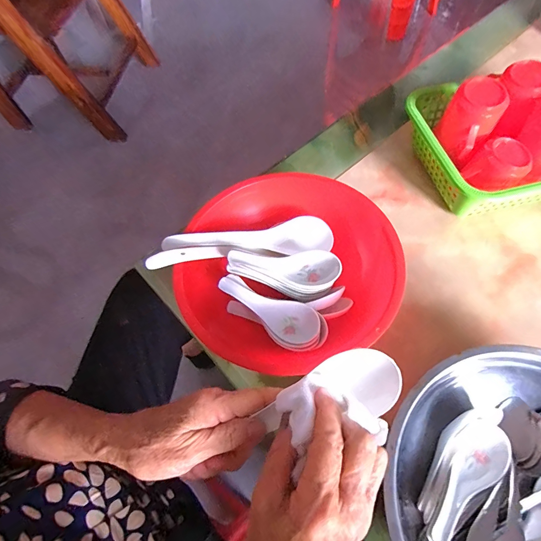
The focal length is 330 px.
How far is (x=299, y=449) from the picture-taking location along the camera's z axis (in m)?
0.221

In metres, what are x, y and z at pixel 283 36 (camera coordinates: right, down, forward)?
(0.066, -1.117, 1.595)

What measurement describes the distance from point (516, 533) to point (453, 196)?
374 mm

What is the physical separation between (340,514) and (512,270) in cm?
40.0

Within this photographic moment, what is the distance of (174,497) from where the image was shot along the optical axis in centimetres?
38.4

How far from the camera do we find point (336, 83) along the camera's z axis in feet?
6.076

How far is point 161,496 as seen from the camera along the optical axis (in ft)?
1.231

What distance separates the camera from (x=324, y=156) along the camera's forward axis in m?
0.548

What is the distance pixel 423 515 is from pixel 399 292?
21.0cm

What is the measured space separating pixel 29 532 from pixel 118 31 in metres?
2.096

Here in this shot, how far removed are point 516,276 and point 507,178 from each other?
0.422ft

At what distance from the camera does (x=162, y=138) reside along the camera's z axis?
4.659 feet

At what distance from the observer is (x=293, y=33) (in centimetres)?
162.0

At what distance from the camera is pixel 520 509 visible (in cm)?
28.7

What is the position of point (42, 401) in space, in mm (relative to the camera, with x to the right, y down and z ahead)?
(-196, 113, 293)

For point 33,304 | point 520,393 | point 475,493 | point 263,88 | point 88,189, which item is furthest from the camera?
point 33,304

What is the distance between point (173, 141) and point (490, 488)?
1.495 m

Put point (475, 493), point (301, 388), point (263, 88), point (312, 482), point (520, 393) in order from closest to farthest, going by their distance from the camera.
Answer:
point (312, 482) < point (301, 388) < point (475, 493) < point (520, 393) < point (263, 88)

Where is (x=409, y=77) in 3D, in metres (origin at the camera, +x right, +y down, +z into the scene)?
(0.265, -0.366, 0.621)

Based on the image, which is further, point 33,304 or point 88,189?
point 33,304

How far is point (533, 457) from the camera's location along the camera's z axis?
311 mm

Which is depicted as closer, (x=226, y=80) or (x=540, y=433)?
(x=540, y=433)

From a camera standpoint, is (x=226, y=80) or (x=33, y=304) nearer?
(x=226, y=80)
